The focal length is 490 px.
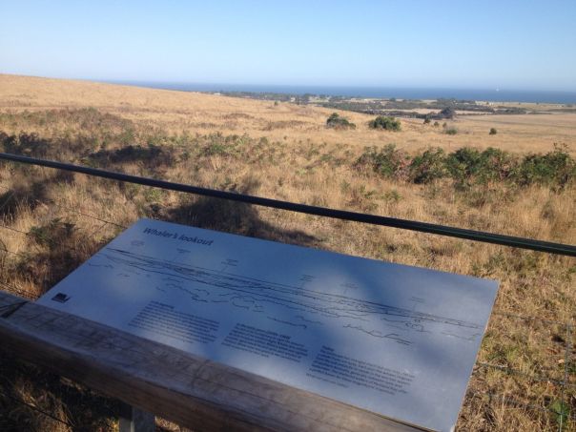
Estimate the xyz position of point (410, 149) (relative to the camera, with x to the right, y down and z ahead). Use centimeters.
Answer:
(427, -233, 1706)

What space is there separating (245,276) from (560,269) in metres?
4.37

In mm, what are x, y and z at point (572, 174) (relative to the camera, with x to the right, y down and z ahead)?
(5987, -863, 10289)

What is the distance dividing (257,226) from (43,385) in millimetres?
3659

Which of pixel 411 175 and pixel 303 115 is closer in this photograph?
pixel 411 175

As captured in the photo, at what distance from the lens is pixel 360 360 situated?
1.67 metres

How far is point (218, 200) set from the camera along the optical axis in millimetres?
7242

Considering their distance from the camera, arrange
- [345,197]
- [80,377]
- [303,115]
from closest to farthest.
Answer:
[80,377] < [345,197] < [303,115]

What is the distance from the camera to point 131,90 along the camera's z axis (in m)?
55.8

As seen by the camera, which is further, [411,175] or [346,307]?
[411,175]

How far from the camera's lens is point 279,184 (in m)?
9.73

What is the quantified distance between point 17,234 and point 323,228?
376 cm

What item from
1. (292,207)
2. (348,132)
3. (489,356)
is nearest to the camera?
(292,207)

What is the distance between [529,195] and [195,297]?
27.9 ft

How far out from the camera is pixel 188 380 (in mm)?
1366

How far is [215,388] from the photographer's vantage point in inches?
52.8

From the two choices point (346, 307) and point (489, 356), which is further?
point (489, 356)

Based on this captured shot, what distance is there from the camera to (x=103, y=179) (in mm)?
8688

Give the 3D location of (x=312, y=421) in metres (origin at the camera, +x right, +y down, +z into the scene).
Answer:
(0.06, 0.51, 1.22)

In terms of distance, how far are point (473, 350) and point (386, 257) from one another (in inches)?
154

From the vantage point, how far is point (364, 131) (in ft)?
106

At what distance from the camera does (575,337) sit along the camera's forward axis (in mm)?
4102

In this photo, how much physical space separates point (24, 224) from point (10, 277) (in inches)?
69.2
